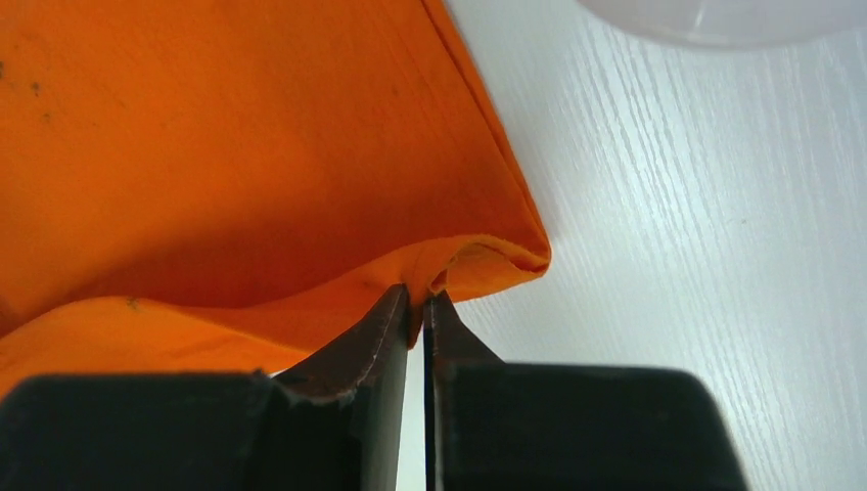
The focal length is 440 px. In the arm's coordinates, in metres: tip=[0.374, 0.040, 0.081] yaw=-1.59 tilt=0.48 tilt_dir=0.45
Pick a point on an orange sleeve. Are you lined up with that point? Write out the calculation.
Orange sleeve: at (260, 168)
Where the gripper would land: (446, 228)
Gap right in the image ~ -0.094 m
Gap up in the image ~ 0.022 m
Image right, in the arm's axes = (cos(yaw), sin(yaw)) = (cos(-1.59), sin(-1.59)) = (-0.019, -1.000)
Image up, in the arm's axes = (-sin(yaw), cos(yaw)) = (1.000, -0.019)
Move = gap right * image right + gap up * image up = -0.094 * (-0.019, -1.000) + 0.022 * (1.000, -0.019) = (0.024, 0.094) m
Goal = tip + move = (0.374, 0.040) + (0.024, 0.094) = (0.398, 0.134) m
Distance to move = sqrt(0.024**2 + 0.094**2) = 0.097 m
Lined up (within 0.02 m)? 0.097 >= 0.02, so no
